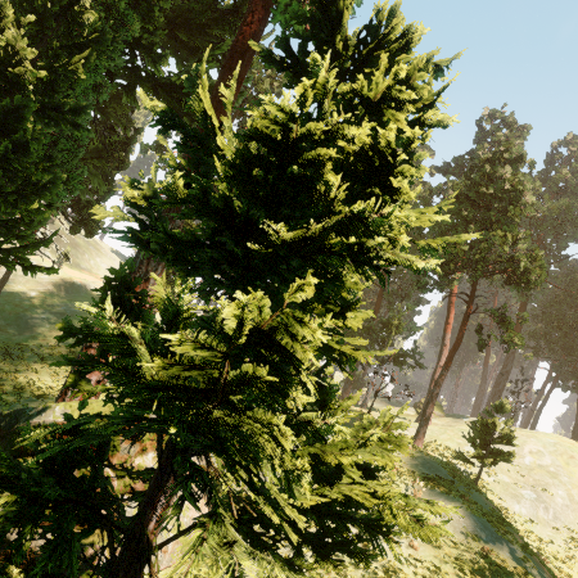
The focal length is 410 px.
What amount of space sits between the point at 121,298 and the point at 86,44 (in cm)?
1113

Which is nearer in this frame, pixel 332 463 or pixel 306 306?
pixel 306 306

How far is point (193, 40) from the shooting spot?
93.7 feet

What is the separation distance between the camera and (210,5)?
24788mm

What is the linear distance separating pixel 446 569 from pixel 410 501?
37.2 feet

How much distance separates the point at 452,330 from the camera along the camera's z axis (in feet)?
270

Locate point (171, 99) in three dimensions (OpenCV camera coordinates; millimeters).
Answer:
(-7991, -12768, 26581)

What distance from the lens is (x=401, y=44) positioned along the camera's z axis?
833 centimetres

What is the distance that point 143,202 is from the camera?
27.0ft

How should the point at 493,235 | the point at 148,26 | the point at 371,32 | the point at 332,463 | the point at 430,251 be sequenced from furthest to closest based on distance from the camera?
1. the point at 493,235
2. the point at 148,26
3. the point at 371,32
4. the point at 430,251
5. the point at 332,463

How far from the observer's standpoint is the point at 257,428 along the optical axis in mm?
3608

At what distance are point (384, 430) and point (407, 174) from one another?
5.31 meters

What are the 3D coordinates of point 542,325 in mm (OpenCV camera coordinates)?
(37202, 5290, 65448)

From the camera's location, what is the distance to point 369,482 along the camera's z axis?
724 cm

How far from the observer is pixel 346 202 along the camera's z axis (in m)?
5.65

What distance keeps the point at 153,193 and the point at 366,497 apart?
6975mm

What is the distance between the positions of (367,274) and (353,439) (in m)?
3.17

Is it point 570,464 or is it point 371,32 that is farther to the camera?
point 570,464

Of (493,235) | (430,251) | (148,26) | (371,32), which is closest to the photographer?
(430,251)

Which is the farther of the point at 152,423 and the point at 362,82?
the point at 362,82

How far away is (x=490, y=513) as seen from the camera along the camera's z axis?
21.1m

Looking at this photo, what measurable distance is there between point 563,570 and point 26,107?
3313 cm

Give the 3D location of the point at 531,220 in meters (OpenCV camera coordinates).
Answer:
(30.14, -8.79, 54.96)
